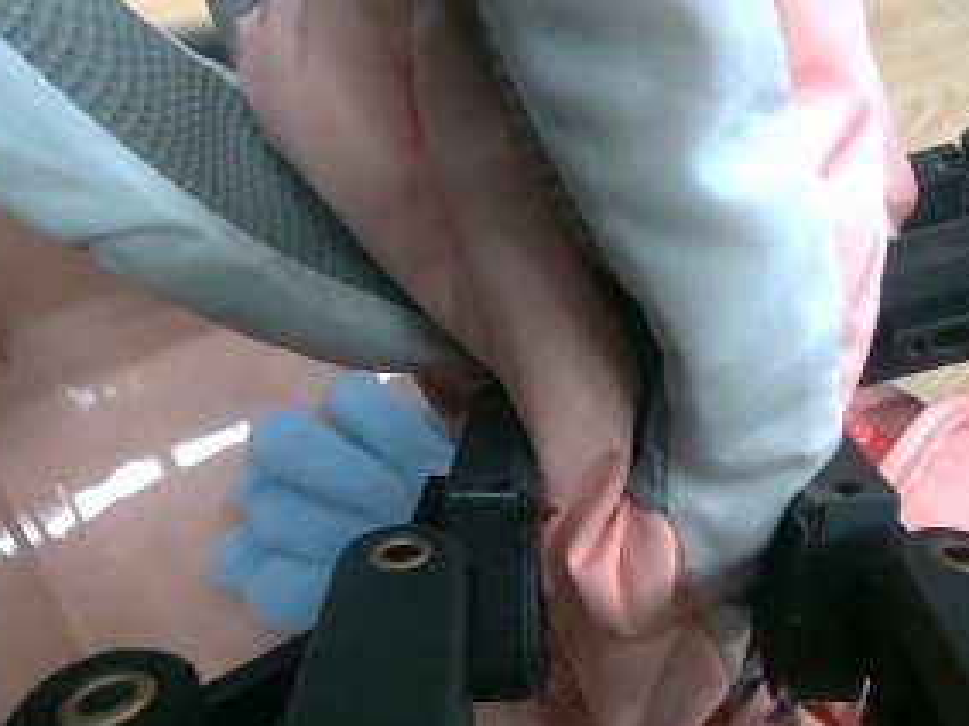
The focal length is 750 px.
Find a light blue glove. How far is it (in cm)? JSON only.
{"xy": [340, 470], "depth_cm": 21.0}
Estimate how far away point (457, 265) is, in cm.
8.4
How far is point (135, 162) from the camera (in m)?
0.08
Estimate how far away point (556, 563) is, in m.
0.09
